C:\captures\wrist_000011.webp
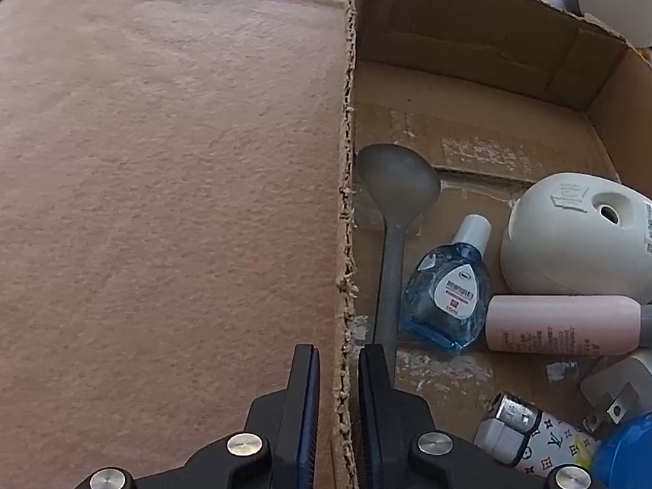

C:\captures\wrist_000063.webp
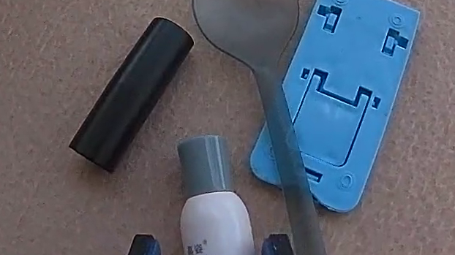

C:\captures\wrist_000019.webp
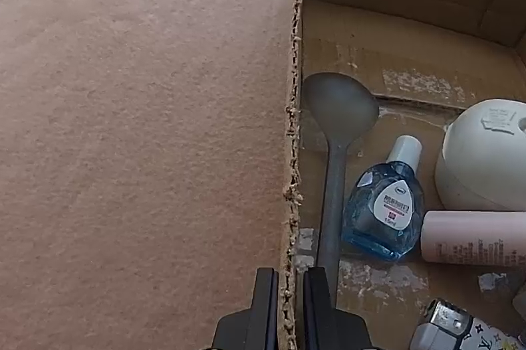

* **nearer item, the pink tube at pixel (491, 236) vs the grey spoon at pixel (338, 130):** pink tube
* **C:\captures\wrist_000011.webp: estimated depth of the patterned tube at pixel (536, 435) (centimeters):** 12.6
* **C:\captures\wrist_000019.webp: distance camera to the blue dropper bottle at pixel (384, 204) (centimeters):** 14.7
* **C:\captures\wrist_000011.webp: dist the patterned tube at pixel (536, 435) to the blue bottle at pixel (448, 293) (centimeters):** 5.7
